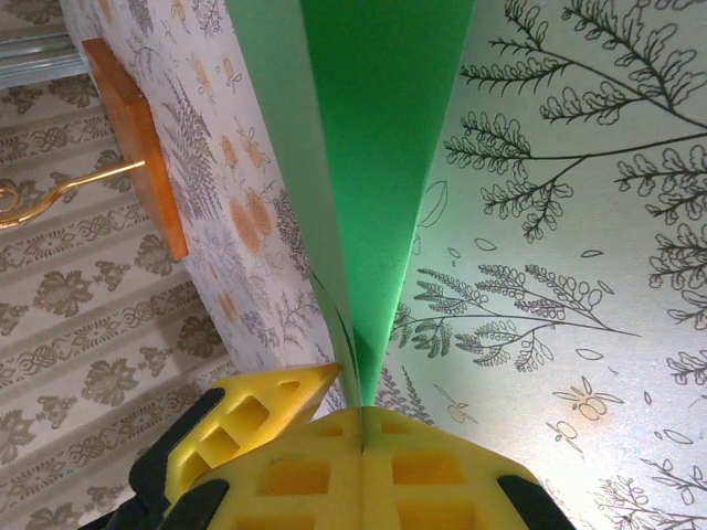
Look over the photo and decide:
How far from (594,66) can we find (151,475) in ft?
0.53

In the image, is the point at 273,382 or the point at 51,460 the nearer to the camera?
the point at 273,382

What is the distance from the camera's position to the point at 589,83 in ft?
0.26

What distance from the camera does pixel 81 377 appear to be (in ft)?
1.95

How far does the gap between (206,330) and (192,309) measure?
3.8cm

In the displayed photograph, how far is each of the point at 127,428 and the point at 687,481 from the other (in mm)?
675

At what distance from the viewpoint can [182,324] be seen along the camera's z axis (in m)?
0.66

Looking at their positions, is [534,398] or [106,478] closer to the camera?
[534,398]

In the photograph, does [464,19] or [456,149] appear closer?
[464,19]

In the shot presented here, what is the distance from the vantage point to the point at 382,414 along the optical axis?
0.09m

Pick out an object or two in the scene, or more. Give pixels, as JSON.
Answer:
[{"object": "gilt wire stand", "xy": [54, 198]}]

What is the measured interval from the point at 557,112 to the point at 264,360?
39.0 cm

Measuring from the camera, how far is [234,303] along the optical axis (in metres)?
0.43

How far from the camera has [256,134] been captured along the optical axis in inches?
8.25

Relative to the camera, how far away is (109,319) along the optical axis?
0.62 meters

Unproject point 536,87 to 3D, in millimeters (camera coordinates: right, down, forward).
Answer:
(36, -36, 87)

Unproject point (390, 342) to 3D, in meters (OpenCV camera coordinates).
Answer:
(0.015, 0.034, 0.188)

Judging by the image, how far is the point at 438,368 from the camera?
164mm
